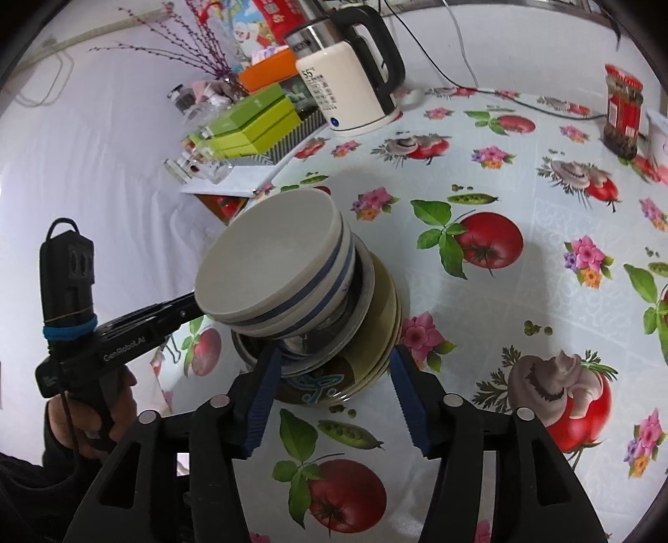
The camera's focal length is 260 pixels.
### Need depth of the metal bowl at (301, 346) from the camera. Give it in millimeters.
Maybe 171 millimeters.

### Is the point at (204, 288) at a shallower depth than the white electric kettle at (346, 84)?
Yes.

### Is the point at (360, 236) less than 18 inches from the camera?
Yes.

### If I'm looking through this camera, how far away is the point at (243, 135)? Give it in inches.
It's about 18.4 inches away.

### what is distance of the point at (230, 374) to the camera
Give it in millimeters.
About 263 millimeters.

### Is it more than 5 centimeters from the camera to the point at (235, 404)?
Yes.

